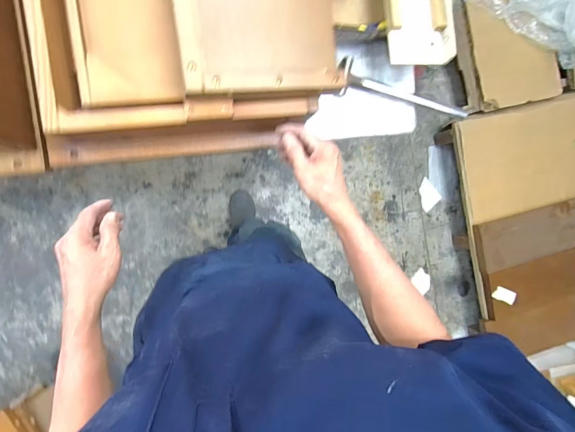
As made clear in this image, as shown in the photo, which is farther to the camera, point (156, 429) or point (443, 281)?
point (443, 281)

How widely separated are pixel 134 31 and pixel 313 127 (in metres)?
0.31

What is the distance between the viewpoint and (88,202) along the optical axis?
3.970 feet

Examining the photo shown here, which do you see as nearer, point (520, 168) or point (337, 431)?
point (337, 431)

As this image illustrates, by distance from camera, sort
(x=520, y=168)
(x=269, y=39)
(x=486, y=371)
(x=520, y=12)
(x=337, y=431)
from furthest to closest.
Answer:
(x=520, y=168) → (x=520, y=12) → (x=269, y=39) → (x=486, y=371) → (x=337, y=431)

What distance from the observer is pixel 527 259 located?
1.41 metres

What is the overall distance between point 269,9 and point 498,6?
1.45m

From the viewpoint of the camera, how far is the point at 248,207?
50.85 inches

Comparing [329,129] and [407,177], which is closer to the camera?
[329,129]

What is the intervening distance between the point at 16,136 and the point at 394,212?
4.402 ft

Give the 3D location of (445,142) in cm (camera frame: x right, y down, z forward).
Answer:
(69.4, -32.2, 145.2)

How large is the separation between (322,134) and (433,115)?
1093 mm

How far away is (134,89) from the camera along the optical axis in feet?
1.41

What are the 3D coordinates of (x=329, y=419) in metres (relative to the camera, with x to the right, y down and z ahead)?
(0.024, 0.115, 0.185)

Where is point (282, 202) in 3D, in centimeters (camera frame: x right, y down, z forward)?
(-2.2, -5.9, 137.0)

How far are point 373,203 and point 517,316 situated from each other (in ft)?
2.53

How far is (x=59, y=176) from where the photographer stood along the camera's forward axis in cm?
117.7

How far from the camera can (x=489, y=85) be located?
1.38 m

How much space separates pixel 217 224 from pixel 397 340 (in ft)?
3.34

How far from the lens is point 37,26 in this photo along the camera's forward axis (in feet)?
1.25

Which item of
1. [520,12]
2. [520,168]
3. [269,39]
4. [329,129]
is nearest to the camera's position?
[269,39]

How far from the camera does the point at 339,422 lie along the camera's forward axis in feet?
0.60

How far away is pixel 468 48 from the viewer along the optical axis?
1.40m
